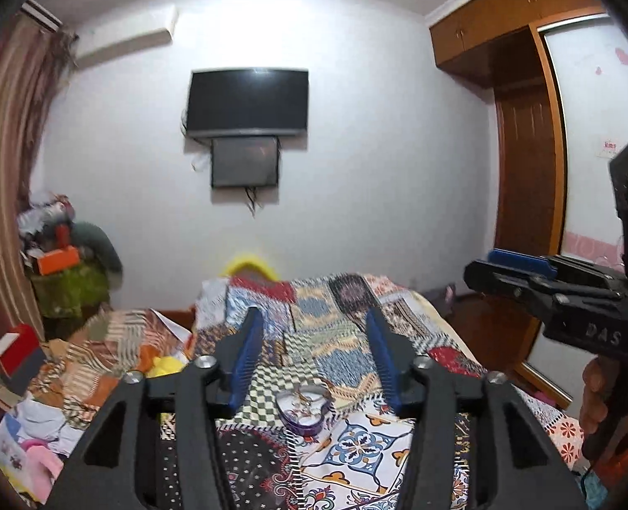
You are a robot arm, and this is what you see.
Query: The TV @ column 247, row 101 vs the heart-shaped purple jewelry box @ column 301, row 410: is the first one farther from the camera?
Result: yes
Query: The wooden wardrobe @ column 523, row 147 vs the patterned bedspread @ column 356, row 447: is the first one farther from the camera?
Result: yes
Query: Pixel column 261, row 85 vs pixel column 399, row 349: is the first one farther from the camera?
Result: yes
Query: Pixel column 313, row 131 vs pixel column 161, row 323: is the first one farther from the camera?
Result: yes
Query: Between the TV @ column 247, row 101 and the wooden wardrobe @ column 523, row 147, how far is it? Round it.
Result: about 7 feet
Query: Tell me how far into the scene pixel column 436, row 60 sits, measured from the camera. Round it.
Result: about 5 feet
